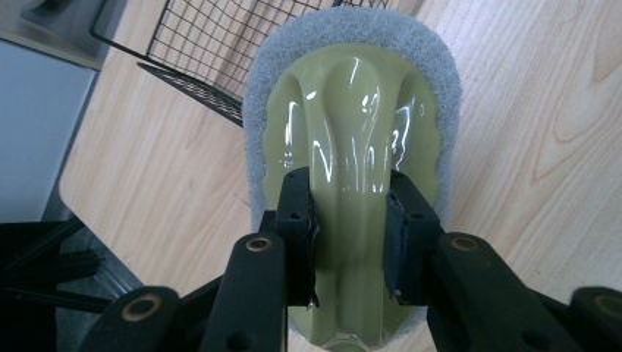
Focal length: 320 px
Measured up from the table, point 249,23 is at 0.0 cm.
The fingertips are 14.9 cm off the table.
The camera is 25.6 cm above the table.
